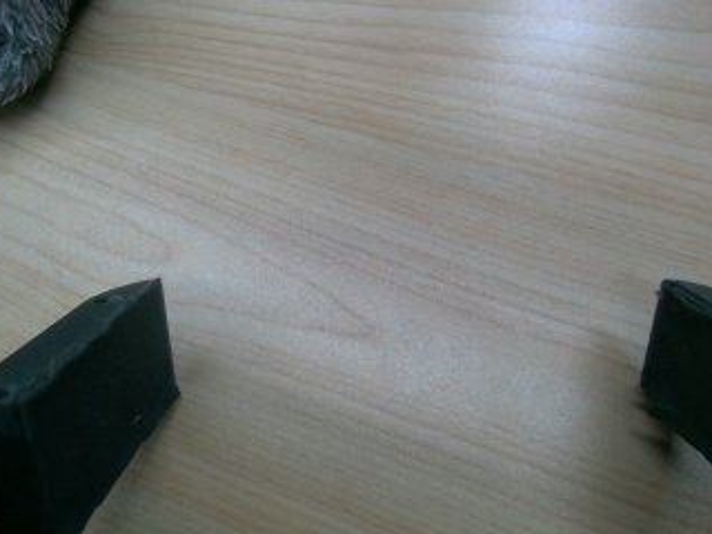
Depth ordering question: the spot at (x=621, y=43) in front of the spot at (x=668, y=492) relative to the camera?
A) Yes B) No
B) No
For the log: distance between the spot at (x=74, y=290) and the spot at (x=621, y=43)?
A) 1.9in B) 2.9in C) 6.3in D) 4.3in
C) 6.3in
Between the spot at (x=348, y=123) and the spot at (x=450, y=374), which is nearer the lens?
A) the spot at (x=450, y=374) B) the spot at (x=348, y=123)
A) the spot at (x=450, y=374)
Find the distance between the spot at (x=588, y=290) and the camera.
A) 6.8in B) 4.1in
B) 4.1in
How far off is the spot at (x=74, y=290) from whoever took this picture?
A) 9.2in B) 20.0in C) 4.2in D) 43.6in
C) 4.2in
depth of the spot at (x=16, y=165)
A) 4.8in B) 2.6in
A) 4.8in
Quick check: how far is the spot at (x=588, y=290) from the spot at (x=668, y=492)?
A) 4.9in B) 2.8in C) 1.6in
C) 1.6in
